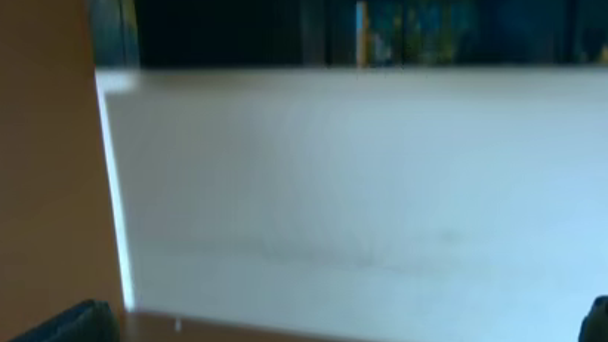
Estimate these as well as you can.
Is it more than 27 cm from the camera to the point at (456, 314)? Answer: yes
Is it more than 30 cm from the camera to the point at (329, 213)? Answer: yes
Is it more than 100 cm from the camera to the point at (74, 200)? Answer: no
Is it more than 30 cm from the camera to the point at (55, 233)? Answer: yes
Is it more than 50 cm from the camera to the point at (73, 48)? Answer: yes
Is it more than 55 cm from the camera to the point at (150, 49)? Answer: yes
